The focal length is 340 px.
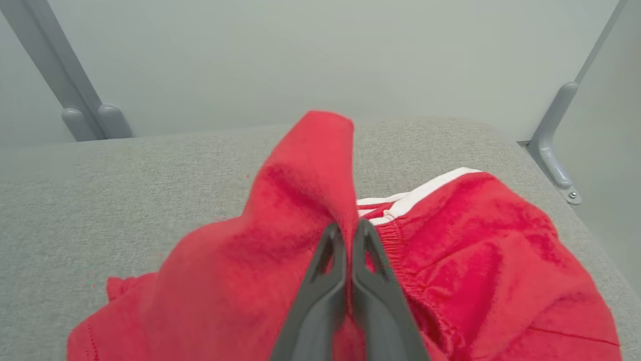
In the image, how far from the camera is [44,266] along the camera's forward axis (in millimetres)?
245

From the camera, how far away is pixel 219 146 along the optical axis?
0.351 metres

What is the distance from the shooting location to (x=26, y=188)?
0.303 m

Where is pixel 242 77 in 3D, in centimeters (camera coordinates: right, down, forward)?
(-14.2, -19.0, 64.1)

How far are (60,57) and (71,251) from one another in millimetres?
483

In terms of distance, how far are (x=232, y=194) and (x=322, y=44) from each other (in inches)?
16.17

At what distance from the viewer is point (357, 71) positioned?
2.157ft

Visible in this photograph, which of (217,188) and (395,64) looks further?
(395,64)

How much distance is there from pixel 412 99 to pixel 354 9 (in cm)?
22.6

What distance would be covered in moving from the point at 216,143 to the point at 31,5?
1.408ft

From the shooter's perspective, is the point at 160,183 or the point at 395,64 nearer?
the point at 160,183

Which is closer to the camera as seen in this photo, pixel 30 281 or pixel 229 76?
pixel 30 281

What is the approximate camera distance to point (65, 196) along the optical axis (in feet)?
0.970

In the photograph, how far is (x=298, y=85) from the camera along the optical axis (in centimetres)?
66.5

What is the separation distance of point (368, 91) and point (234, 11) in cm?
28.2

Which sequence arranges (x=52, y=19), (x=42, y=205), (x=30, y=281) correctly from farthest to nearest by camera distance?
(x=52, y=19), (x=42, y=205), (x=30, y=281)

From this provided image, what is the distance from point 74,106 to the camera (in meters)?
0.643

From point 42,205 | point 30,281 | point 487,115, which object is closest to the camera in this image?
point 30,281

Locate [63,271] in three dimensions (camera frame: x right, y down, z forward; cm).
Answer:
(-18.5, 6.6, 24.2)

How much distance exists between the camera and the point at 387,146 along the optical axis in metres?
0.362

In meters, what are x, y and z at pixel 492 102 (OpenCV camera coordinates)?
(0.384, -0.174, 0.744)

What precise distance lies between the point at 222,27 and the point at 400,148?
39.1 centimetres

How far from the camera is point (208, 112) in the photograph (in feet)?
2.246
